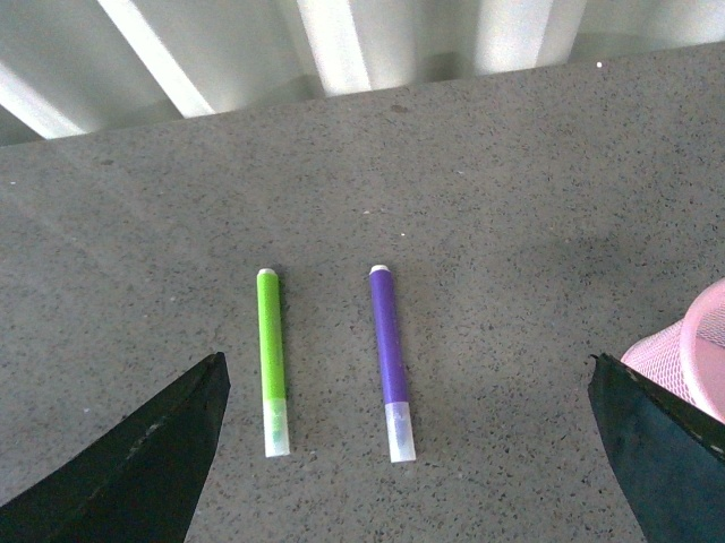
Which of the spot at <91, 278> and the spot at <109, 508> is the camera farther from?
The spot at <91, 278>.
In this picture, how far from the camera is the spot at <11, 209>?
16.8 in.
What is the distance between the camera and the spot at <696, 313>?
7.7 in.
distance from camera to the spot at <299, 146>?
15.9 in.
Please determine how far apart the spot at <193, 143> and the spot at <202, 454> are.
15.6 in.
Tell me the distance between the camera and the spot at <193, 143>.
16.8 in.
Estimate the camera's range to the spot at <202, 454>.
3.5 in.
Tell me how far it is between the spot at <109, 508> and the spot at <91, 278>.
14.7 in.
